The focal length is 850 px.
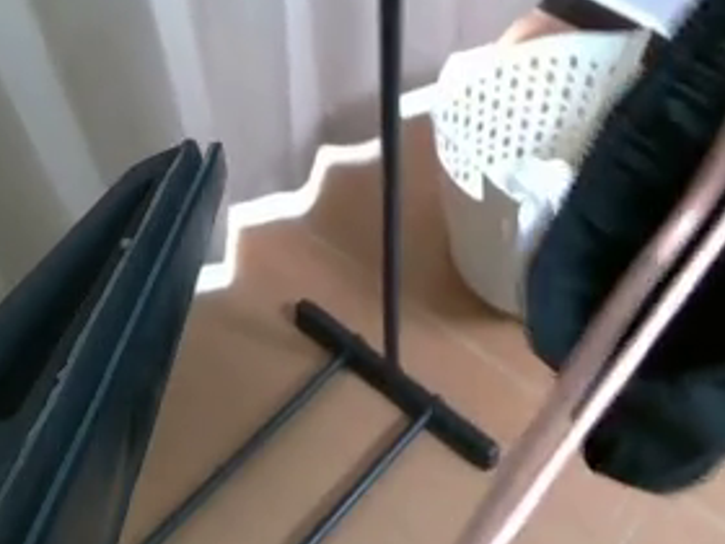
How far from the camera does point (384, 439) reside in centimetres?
125.2

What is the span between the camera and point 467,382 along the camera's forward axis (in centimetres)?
129.5

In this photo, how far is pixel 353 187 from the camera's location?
1.531 m

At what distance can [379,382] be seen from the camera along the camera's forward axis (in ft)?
4.233

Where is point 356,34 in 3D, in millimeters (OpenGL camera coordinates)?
(-6, 368, -1286)

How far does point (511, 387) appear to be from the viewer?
1.286 metres

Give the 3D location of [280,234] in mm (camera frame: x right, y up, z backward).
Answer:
(-133, 68, -1476)

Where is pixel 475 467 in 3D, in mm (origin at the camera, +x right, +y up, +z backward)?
(166, -278, -1215)

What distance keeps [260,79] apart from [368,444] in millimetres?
546

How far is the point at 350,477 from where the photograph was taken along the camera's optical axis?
1.222 meters

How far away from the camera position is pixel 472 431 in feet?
4.034

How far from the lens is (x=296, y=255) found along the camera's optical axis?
1.451m

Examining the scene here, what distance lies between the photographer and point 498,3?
4.517 ft
